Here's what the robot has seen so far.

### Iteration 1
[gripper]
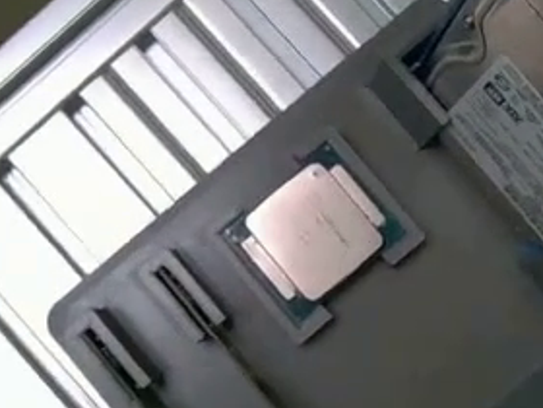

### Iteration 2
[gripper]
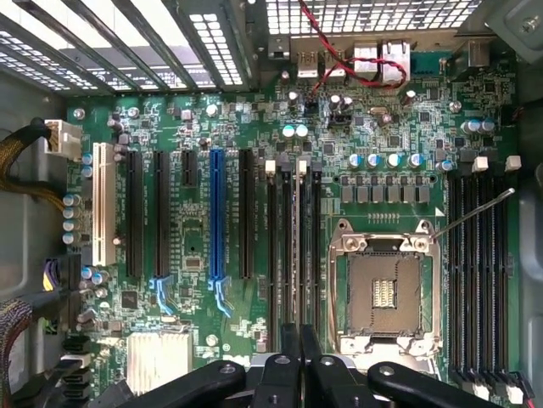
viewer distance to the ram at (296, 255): 233mm.
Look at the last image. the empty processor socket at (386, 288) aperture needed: 48mm.
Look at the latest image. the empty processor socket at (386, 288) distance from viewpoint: 232mm.
